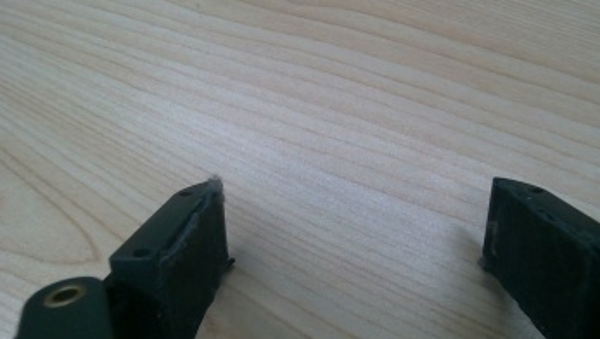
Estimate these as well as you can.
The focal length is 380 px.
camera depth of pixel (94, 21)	0.19 m.
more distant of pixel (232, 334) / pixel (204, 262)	Pixel (232, 334).
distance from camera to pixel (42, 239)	0.14 m.
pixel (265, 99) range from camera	0.16 m.
